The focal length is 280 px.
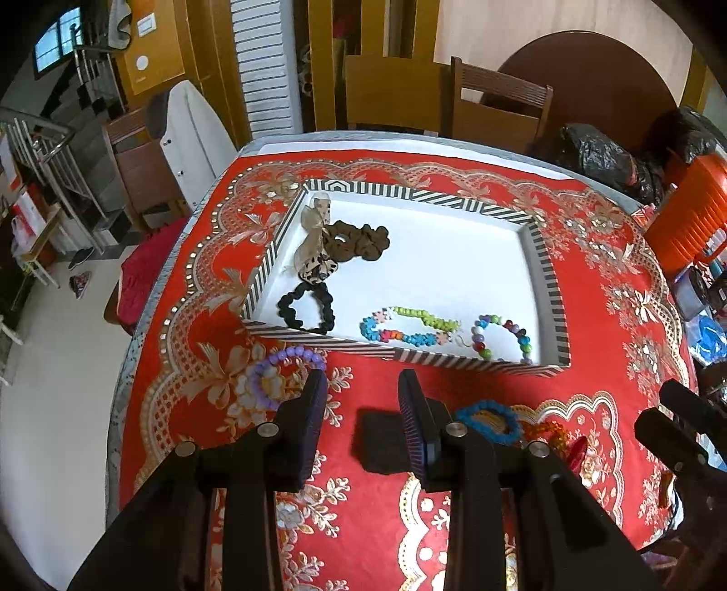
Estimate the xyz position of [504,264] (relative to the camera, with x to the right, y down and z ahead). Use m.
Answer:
(0.181, -0.053, 0.328)

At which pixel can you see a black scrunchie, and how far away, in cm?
(306, 309), 28.7 cm

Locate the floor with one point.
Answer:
(59, 364)

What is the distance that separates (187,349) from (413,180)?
407mm

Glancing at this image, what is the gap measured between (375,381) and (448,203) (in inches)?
10.05

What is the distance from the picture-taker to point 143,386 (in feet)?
0.765

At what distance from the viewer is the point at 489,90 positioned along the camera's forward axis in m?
0.643

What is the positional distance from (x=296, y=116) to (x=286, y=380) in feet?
3.652

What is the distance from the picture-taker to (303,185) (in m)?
0.349

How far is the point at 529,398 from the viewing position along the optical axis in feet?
0.789

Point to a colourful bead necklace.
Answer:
[409,324]

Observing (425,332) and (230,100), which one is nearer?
(425,332)

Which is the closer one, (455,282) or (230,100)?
(455,282)

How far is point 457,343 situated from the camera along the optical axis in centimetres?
27.0

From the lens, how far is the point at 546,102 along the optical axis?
2.049 ft

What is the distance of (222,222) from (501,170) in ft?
1.708

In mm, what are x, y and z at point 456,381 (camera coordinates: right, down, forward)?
(89, 73, 252)

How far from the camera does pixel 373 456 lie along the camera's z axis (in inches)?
7.62

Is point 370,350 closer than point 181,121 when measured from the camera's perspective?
Yes

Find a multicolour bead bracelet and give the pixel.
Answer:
(505, 339)

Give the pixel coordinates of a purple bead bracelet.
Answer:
(284,371)

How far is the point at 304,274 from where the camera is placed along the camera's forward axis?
28.6 cm

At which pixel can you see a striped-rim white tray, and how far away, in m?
[541, 255], 0.308 m
